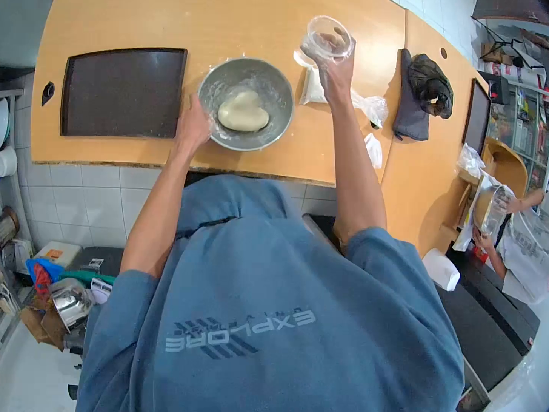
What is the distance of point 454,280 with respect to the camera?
2.718ft

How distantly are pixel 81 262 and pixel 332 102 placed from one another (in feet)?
5.291

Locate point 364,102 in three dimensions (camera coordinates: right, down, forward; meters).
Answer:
(0.254, -0.287, 0.565)

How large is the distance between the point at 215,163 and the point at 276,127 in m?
0.188

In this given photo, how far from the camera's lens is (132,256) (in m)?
0.300

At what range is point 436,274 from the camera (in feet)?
2.880

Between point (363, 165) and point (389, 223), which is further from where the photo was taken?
point (389, 223)

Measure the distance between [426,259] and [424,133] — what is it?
57.7 cm

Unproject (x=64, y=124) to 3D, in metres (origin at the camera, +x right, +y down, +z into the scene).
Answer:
(-0.581, -0.240, 0.419)

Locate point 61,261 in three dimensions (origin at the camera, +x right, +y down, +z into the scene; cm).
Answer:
(-133.3, 34.4, 96.4)

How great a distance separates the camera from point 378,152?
660mm

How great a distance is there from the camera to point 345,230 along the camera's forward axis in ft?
1.191

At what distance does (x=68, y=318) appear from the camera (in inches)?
26.69

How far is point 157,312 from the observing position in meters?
0.216

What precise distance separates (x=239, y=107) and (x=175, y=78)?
0.181 m

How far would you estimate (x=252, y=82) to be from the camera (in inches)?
20.66

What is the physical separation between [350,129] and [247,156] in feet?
1.025

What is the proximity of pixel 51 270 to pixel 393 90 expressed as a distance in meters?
1.841

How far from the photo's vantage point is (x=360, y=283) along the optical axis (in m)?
0.250
